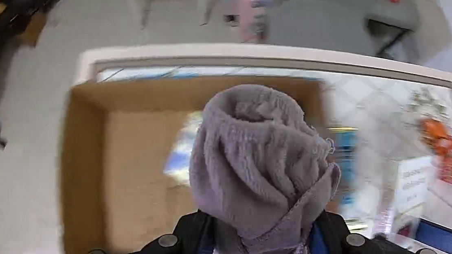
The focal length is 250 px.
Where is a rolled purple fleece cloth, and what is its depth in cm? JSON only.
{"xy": [262, 172], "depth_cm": 8.9}
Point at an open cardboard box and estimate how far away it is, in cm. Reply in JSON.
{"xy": [127, 176], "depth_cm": 33.9}
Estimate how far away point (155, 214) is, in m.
0.333
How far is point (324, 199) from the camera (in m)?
0.090
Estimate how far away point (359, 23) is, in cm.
86.2
